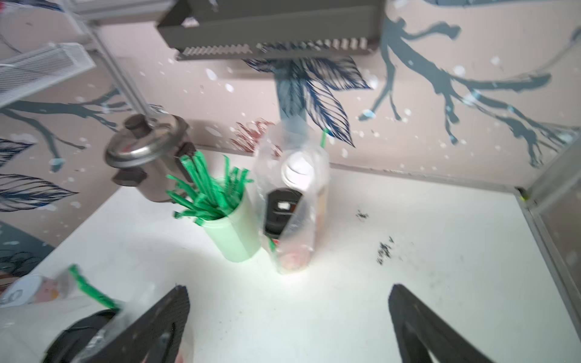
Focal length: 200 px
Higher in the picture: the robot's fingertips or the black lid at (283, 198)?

the black lid at (283, 198)

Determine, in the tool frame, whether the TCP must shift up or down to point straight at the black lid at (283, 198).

down

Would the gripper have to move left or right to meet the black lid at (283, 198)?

left

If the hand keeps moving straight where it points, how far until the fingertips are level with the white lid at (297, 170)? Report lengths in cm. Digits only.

27.3

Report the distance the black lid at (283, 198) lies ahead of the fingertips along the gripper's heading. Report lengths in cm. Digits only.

22.2

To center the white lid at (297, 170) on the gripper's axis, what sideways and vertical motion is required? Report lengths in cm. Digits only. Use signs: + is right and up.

1.3, -6.3

